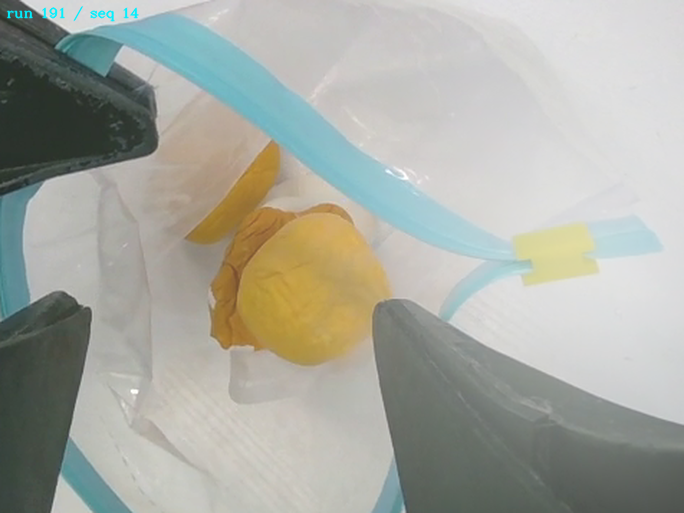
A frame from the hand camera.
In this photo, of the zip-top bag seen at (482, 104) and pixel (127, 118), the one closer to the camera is pixel (127, 118).
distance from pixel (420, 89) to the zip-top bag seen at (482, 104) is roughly 3.6 cm
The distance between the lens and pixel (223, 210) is 35.0 cm.
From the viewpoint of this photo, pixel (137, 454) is 35.5 cm away.
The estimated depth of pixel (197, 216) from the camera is 36.6 cm.
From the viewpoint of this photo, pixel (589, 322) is 34.4 cm away.
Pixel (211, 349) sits 36.0 cm from the camera.
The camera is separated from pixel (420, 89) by 37.3 cm.
